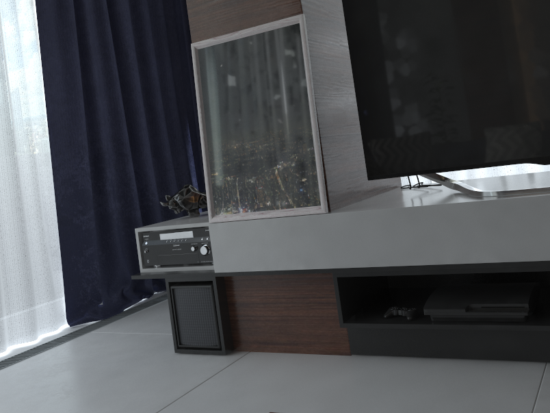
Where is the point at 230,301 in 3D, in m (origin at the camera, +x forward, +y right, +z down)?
(2.40, -0.17, 0.36)

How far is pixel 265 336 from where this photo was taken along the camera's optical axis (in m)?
2.34

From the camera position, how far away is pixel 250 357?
91.2 inches

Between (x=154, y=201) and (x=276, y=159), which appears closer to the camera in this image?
(x=276, y=159)

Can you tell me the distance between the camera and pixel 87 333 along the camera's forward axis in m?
3.05

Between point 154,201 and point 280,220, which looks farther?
point 154,201

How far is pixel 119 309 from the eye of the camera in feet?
11.2

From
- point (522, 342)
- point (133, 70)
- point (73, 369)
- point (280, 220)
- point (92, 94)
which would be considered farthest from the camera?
point (133, 70)

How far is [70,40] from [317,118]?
184 centimetres

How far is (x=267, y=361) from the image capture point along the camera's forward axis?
7.36 feet

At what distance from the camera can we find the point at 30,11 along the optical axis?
3090mm

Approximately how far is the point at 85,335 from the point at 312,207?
150cm

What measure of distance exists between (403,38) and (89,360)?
180 cm

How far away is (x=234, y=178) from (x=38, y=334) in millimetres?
1482

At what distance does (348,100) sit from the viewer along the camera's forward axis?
2.36 meters

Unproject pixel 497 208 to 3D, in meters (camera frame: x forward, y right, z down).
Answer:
(1.79, 0.66, 0.01)

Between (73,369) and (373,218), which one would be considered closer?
(373,218)

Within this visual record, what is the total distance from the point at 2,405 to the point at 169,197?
101 cm

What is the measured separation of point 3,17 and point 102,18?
0.61 meters

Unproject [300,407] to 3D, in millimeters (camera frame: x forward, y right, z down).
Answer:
(1808, 74, 570)

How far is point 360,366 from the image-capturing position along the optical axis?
2.06m

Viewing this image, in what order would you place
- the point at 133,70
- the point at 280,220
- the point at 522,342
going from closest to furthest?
the point at 522,342 < the point at 280,220 < the point at 133,70

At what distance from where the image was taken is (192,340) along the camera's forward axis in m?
2.46
